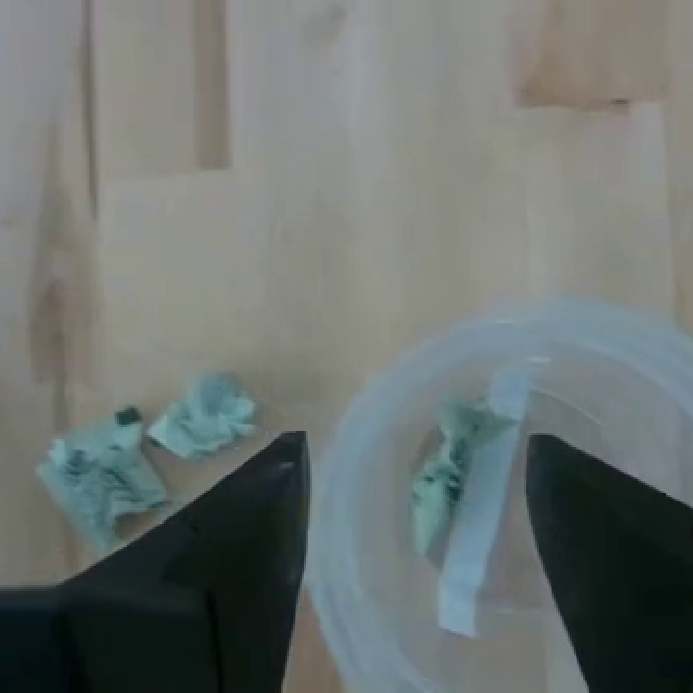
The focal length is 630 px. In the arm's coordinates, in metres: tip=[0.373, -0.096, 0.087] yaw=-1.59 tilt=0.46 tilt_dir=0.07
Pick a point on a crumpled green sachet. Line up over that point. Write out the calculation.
Crumpled green sachet: pixel (453, 472)
Where the gripper would land: (410, 444)
Offset right in the picture ≈ 0.013 m
Offset up in the picture ≈ -0.009 m
Picture right, in the arm's axes = (cos(yaw), sin(yaw)) = (cos(-1.59), sin(-1.59)) = (-0.019, -1.000)
Picture up, in the arm's axes = (-sin(yaw), cos(yaw)) = (1.000, -0.019)
Move = offset right × picture right + offset up × picture up = 0.013 × (-0.019, -1.000) + (-0.009) × (1.000, -0.019) = (-0.009, -0.013) m
New position = tip + move = (0.373, -0.096) + (-0.009, -0.013) = (0.364, -0.109) m
Length of the move = √((-0.009)² + (-0.013)²) = 0.016 m
Lined up already (within 0.02 m)? 0.016 < 0.02, so yes
